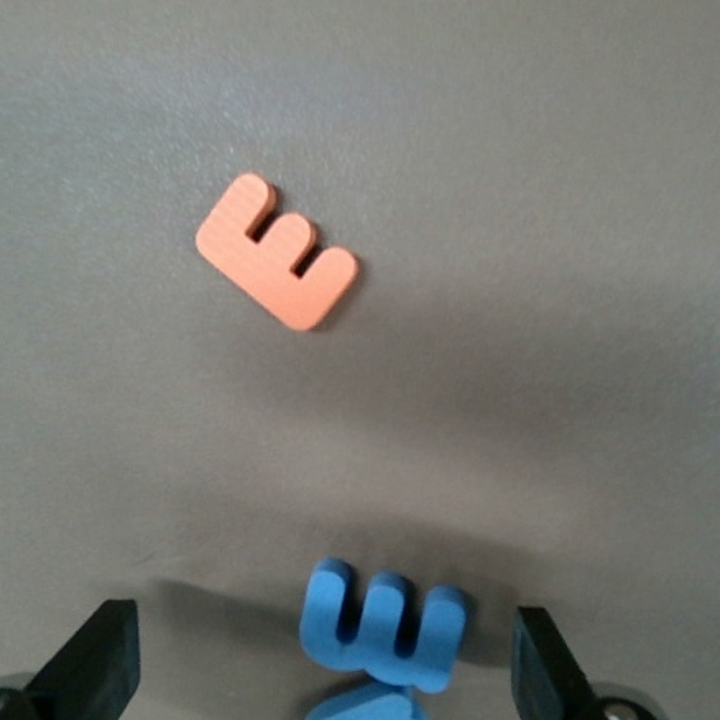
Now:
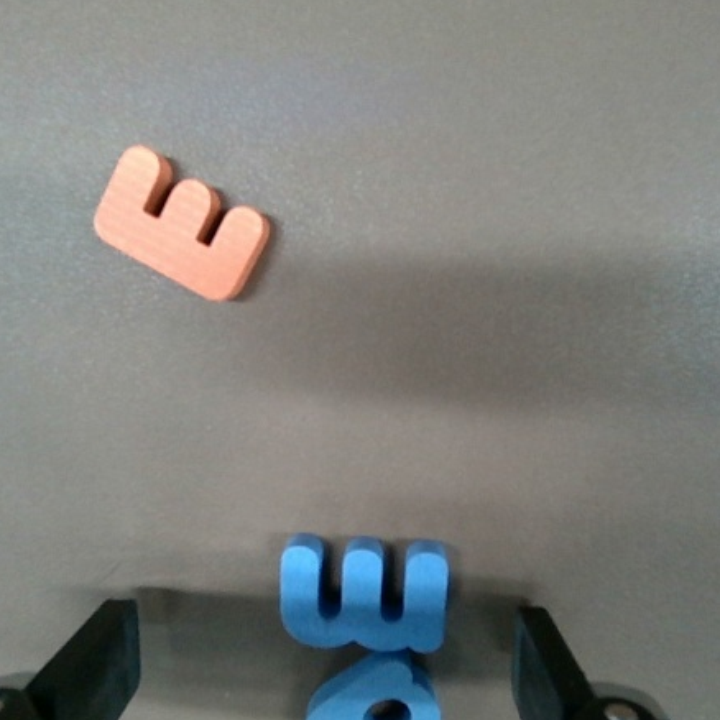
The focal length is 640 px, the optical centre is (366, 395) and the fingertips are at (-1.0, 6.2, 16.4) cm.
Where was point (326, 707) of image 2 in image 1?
out of view
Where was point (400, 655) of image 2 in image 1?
[403, 689]
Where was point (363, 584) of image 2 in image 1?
[382, 619]
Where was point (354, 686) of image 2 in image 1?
[353, 710]
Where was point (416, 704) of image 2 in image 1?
out of view
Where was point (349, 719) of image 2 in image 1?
out of view
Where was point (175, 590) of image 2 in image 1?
[200, 589]
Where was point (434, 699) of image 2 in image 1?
out of view
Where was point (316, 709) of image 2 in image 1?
out of view
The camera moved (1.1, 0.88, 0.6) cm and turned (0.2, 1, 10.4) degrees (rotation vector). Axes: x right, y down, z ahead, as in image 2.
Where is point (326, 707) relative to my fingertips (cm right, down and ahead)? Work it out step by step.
In image 1: out of view, so can't triangulate
Estimated depth ≈ 14.6 cm
Right of the camera = (x − centre x) × depth / focal length = (326 − 366) × 14.6 / 640 = -0.9 cm
Down from the camera = (y − centre y) × depth / focal length = (707 − 395) × 14.6 / 640 = 7.1 cm
From the fingertips = (right, down, depth) − fingertips = (-0.9, 7.1, 14.6) − (-1.0, 6.2, 16.4) = (0.1, 0.9, -1.8) cm
Would closing now pinch that exact spot? yes
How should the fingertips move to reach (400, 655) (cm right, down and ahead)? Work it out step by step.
In image 1: (403, 689)
Lens distortion: small
With the camera's turn undone = (403, 689) rotated by (-0.2, -1, -10.4) degrees = (445, 681)
Parallax in x = 445 − 400 = 45 px
Pixels from centre = 445 − 366 = 79 px
Depth = (focal length × move right − pixels from centre × move ahead) / parallax = (640 × 1.1 − 79 × 0.6) / 45 = (704 − 47.4) / 45 = 656.6 / 45 = 14.6 cm
Right of the camera = (x − centre x) × depth / focal length = (400 − 366) × 14.6 / 640 = 0.8 cm
Down from the camera = (y − centre y) × depth / focal length = (655 − 395) × 14.6 / 640 = 5.9 cm
From the fingertips = (right, down, depth) − fingertips = (0.8, 5.9, 14.6) − (-1.0, 6.2, 16.4) = (1.8, -0.3, -1.8) cm
Would closing now pinch that exact spot? yes
